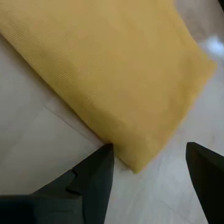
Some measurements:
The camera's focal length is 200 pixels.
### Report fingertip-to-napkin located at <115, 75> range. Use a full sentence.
The straight-line distance between the gripper tips and the napkin located at <115, 75> is 4.9 centimetres.

